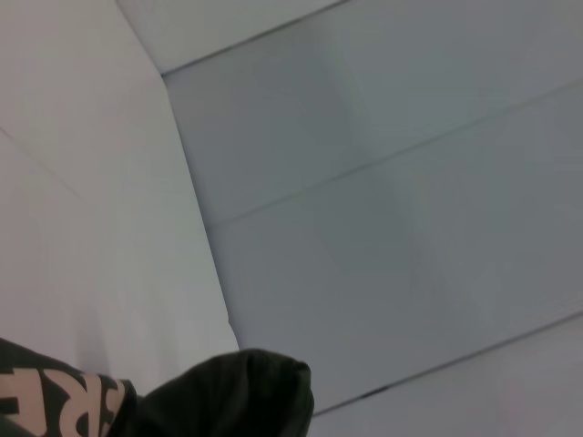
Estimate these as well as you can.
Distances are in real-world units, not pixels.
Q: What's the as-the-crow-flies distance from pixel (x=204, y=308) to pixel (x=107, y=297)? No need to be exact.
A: Approximately 31 centimeters.
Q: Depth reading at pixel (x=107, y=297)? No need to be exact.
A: It's roughly 48 centimeters from the lens.
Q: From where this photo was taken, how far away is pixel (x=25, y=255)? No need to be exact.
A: 38 centimeters.
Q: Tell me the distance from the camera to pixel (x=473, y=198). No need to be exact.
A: It's about 93 centimeters away.
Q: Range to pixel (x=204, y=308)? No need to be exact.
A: Around 79 centimeters.
